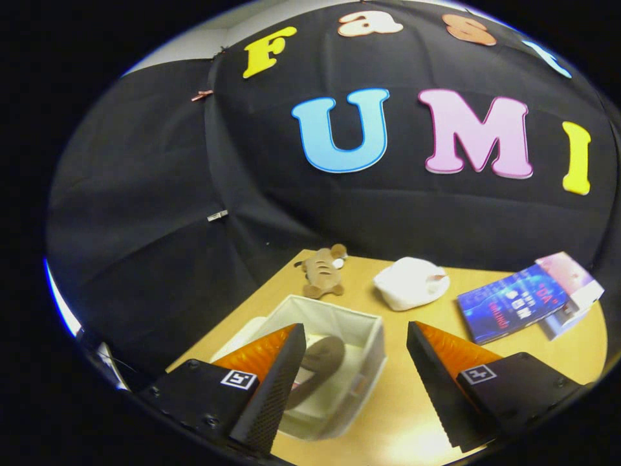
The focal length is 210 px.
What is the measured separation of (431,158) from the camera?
500 mm

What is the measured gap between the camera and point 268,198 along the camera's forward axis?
2.950ft

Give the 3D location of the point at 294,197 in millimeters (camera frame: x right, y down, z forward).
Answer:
(-68, -158, 824)

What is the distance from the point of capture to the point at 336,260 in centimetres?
68.2

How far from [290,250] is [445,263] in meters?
0.647

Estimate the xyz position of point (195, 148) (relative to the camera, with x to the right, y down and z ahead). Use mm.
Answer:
(-581, -456, 834)

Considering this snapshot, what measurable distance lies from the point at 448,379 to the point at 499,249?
27.79 inches

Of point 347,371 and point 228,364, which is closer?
point 228,364

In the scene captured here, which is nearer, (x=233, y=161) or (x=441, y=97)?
(x=441, y=97)

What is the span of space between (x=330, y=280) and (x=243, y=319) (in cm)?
28.4

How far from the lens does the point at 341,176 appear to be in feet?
2.209

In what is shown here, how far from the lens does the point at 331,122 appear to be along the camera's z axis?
1.940 feet

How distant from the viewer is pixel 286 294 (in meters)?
0.606

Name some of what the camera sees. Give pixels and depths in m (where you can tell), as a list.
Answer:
- pale booklet (574,284)
- brown plush toy (323,270): 0.597 m
- wooden table (409,408)
- white fabric storage box (369,372)
- blue book (512,303): 0.279 m

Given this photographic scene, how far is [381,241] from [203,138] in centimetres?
100.1

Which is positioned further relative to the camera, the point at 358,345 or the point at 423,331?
the point at 358,345

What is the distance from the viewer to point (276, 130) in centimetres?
70.6

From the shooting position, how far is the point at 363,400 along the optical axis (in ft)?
0.819
